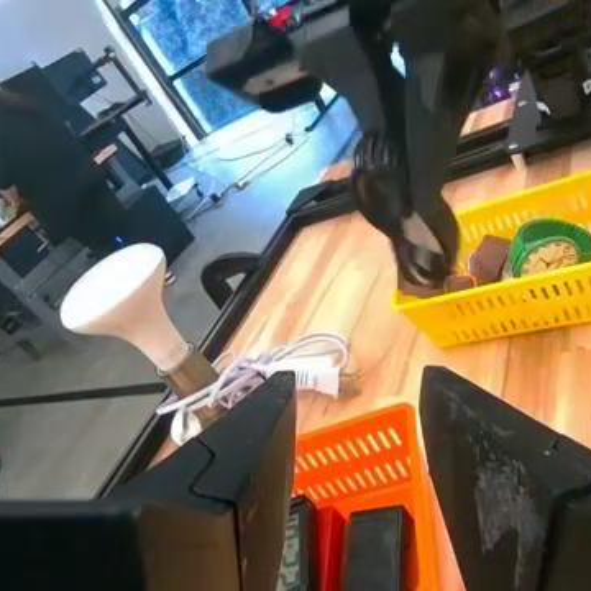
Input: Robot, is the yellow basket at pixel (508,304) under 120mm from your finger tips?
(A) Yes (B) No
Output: (B) No
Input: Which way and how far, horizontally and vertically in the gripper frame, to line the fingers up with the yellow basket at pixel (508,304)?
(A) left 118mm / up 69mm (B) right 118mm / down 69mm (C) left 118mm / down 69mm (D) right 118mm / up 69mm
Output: (B) right 118mm / down 69mm
